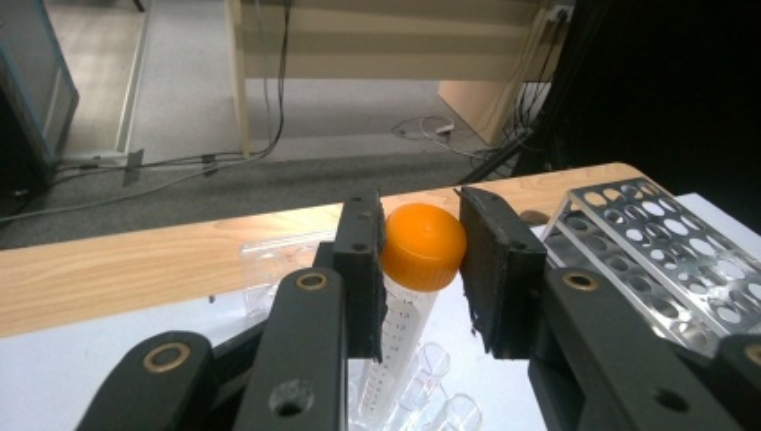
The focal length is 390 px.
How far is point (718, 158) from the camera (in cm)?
96.1
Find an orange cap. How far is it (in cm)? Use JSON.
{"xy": [424, 252], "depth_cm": 9.5}
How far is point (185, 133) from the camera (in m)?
1.630
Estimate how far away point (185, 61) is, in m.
2.140
